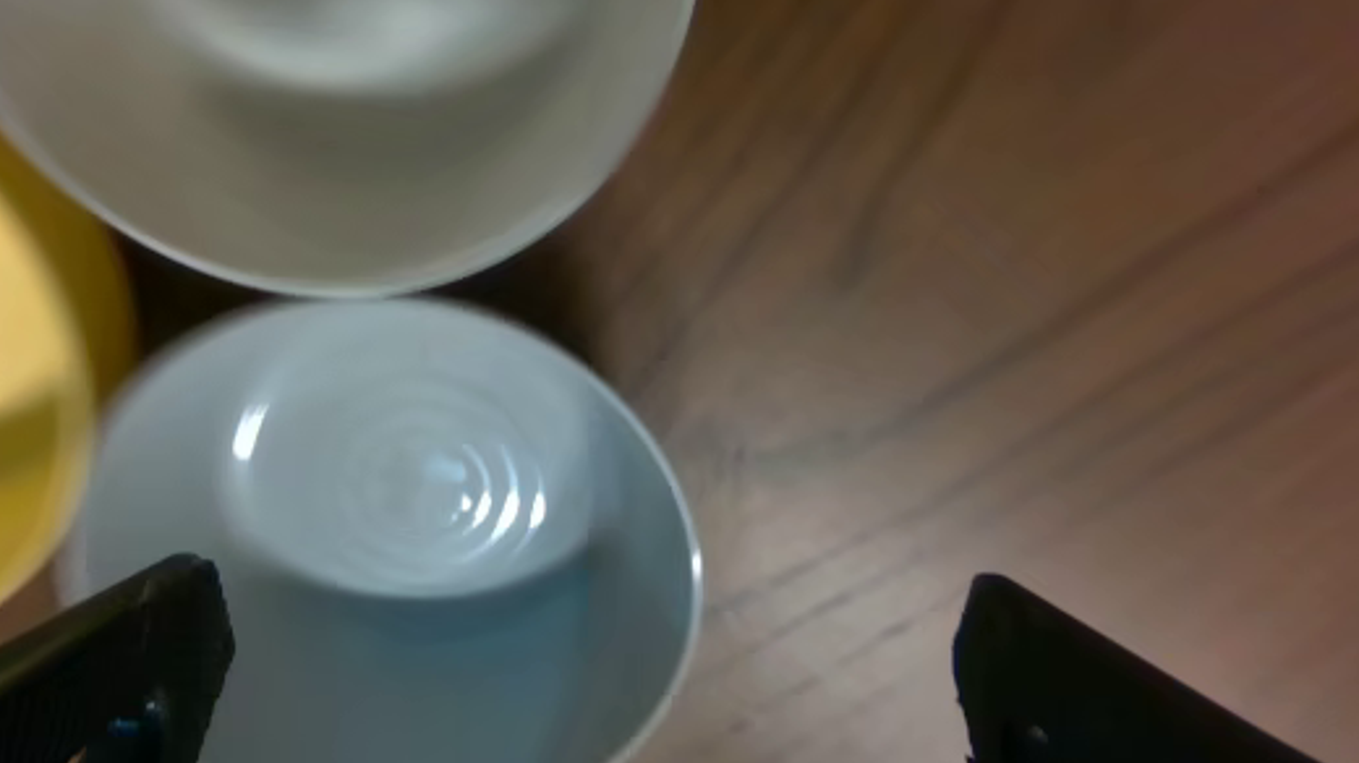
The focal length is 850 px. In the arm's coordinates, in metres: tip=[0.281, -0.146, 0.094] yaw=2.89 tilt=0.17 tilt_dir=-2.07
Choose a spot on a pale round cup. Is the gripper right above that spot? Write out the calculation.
Pale round cup: pixel (474, 685)
Where the gripper would land: (563, 361)
Offset right in the image ≈ -0.022 m
Offset up in the image ≈ -0.079 m
Image right, in the arm's axes = (cos(yaw), sin(yaw)) = (cos(2.89), sin(2.89)) = (-0.969, 0.249)
Image up, in the arm's axes = (-sin(yaw), cos(yaw)) = (-0.249, -0.969)
Move = offset right · image right + offset up · image up = -0.022 · (-0.969, 0.249) + (-0.079) · (-0.249, -0.969) = (0.041, 0.071) m
New position = tip + move = (0.281, -0.146) + (0.041, 0.071) = (0.322, -0.075) m
Length of the move = √(0.041² + 0.071²) = 0.082 m
Lined up (within 0.02 m)? 0.082 ≥ 0.02, so no
